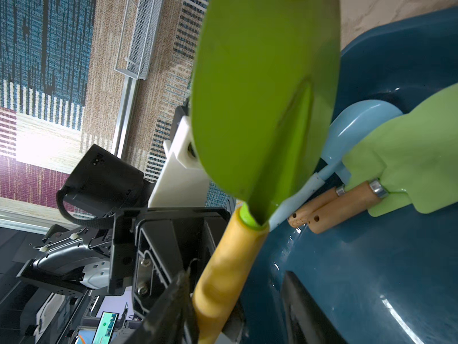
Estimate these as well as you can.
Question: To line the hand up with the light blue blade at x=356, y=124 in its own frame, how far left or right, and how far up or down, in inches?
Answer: Right 5.3 in; up 1.3 in.

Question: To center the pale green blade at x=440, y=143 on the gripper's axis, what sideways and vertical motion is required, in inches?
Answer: Right 6.1 in; up 1.5 in.

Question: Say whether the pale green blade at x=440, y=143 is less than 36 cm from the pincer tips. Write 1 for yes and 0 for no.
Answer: 1

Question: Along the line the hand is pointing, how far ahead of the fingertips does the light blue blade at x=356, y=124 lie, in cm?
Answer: 15.4 cm.

